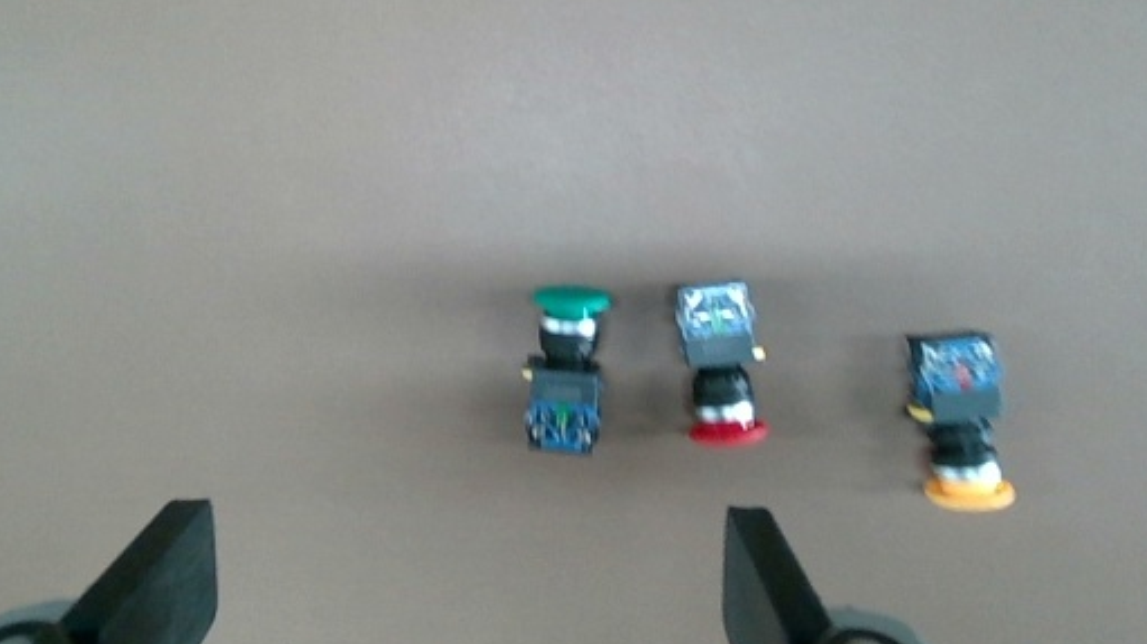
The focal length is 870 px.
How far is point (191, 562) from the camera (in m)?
0.14
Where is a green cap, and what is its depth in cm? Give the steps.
Pixel: (566, 299)
Edges: (537, 302), (611, 302)
Apparent span = 611 - 537 = 74 px
True span ~ 3.6 cm
Distance from the camera = focal length * true span / apparent span = 870 * 3.6 / 74 = 42.3 cm
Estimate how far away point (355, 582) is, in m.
0.47
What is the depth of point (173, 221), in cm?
46.9
